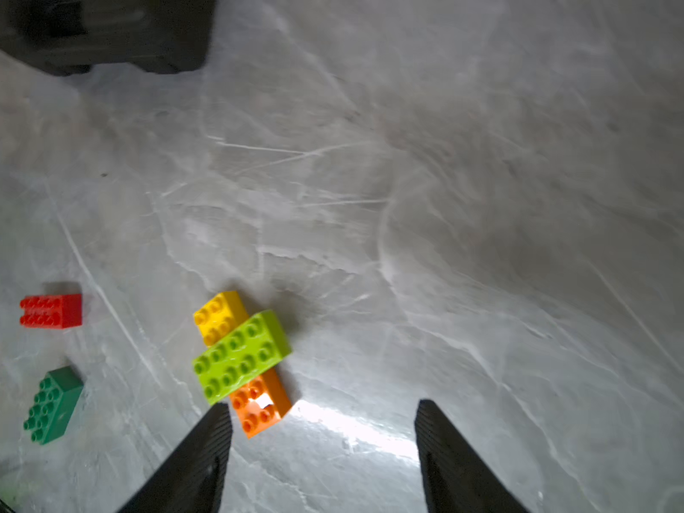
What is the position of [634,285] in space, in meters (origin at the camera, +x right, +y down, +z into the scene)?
(0.153, 0.014, 0.168)

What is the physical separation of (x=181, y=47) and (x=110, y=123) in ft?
0.434

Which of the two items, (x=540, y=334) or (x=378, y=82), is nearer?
(x=540, y=334)

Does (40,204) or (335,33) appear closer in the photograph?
(335,33)

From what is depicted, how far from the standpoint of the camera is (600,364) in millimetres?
170

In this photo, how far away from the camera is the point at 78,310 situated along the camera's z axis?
10.90 inches

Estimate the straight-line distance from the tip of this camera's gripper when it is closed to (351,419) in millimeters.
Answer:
123

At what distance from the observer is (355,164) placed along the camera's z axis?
0.682ft

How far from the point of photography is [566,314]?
0.175 metres

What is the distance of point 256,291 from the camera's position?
0.226 meters

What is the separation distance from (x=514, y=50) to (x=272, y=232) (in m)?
0.191

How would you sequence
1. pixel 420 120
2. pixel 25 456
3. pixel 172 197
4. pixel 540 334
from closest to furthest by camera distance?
1. pixel 540 334
2. pixel 420 120
3. pixel 172 197
4. pixel 25 456

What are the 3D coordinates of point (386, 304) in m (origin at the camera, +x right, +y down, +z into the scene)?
(0.029, 0.030, 0.200)

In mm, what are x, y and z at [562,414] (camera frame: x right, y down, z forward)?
(122, 82, 174)

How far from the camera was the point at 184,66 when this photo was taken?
0.232 metres

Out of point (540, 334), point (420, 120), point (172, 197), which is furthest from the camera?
point (172, 197)

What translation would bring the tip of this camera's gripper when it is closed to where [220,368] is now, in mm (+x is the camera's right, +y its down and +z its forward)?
(-74, 20, 92)

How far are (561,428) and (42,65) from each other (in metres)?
0.517

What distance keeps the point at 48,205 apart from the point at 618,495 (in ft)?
1.736

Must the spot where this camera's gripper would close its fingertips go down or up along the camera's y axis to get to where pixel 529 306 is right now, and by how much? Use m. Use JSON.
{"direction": "up", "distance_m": 0.023}

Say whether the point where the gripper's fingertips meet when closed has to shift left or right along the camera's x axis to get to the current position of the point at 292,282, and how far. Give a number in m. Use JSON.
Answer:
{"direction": "left", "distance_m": 0.030}

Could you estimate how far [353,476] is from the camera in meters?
0.202

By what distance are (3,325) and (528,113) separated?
1.865 feet

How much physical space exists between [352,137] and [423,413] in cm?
17.2

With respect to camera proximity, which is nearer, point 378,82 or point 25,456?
point 378,82

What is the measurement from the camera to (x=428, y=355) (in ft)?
0.630

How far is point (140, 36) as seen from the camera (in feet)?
0.649
